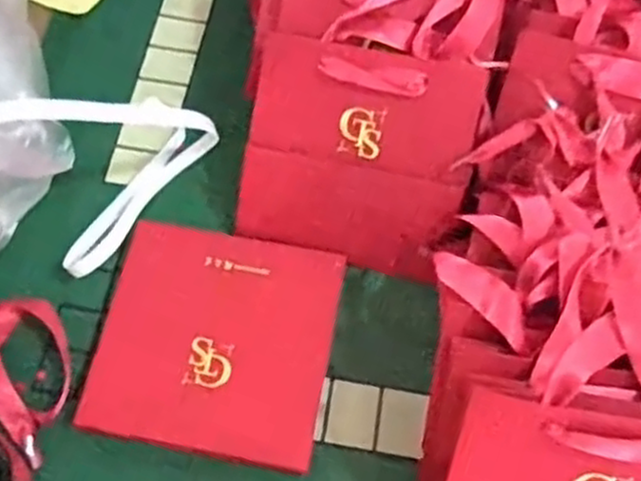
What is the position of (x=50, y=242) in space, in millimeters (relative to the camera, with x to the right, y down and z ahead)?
(-187, 2, 515)

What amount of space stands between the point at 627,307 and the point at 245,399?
217 millimetres

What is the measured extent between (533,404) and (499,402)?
0.61 inches

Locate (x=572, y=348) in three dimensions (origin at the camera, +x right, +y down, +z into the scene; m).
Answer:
(0.124, 0.053, 0.381)

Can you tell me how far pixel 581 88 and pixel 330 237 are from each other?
0.593ft

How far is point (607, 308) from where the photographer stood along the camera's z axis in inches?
15.17

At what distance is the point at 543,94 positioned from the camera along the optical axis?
1.558 ft

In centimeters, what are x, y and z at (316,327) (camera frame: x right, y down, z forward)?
(-0.2, 5.5, 47.5)

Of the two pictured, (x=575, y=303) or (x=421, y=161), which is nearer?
(x=575, y=303)

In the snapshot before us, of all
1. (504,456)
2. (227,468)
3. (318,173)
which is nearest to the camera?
(504,456)

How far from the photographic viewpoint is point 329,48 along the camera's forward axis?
46.7 cm

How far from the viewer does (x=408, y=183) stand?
1.594 feet

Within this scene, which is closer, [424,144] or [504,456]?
[504,456]

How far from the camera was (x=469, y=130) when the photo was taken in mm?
473

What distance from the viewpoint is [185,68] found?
0.575 m

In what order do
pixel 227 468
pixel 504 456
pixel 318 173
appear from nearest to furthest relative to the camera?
pixel 504 456 → pixel 227 468 → pixel 318 173

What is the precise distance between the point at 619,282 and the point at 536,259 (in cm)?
4.5

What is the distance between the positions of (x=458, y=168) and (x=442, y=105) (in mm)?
41

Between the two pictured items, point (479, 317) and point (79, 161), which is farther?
point (79, 161)

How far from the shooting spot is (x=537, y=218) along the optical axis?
42.6 cm

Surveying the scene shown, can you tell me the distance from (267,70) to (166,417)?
0.222m

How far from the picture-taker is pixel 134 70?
56.6cm

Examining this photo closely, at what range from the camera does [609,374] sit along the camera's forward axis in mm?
391
